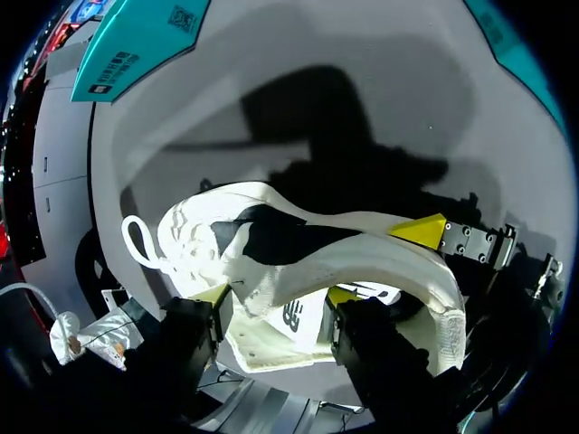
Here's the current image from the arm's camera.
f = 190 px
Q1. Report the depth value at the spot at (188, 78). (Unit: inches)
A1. It's roughly 7.3 in from the lens.

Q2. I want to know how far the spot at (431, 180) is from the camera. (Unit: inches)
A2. Somewhere near 4.9 in.

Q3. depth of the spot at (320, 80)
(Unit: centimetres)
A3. I'd say 13.7 cm.

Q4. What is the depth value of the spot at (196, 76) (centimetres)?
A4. It's about 18.0 cm away.

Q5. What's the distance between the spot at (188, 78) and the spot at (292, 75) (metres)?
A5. Just about 0.152 m.

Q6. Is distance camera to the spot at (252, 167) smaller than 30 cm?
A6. yes

